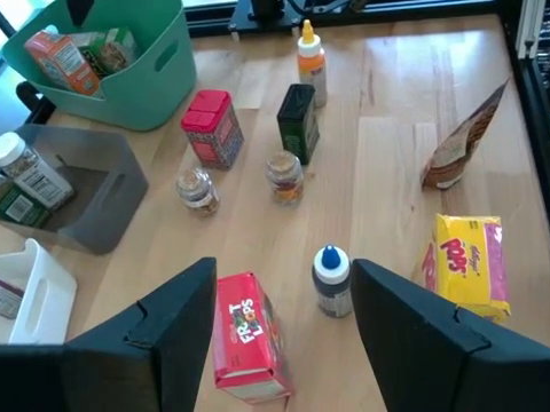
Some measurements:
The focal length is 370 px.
1. How far ahead of your fingertips is the blue-capped bottle @ (330, 280), counting only the way the gripper faces?
A. 146.2 centimetres
B. 69.7 centimetres
C. 15.8 centimetres
D. 33.2 centimetres
C. 15.8 centimetres
2. Estimate how far the blue-capped bottle @ (330, 280) sits to the left or right of the gripper tips.
A. 5.3 centimetres to the right
B. 5.3 centimetres to the left
A. 5.3 centimetres to the right
3. Needed: the hand-frame displacement taking the fingertips to the red cereal box @ (245, 332).
A. 1.2 centimetres to the left, 10.6 centimetres up and 10.8 centimetres forward
B. 1.2 centimetres to the left, 10.6 centimetres down and 10.8 centimetres forward
B. 1.2 centimetres to the left, 10.6 centimetres down and 10.8 centimetres forward
4. How big a vertical shift, in the gripper's own frame, aims the gripper at the blue-capped bottle @ (330, 280)?
A. 9.6 centimetres up
B. 9.6 centimetres down
B. 9.6 centimetres down
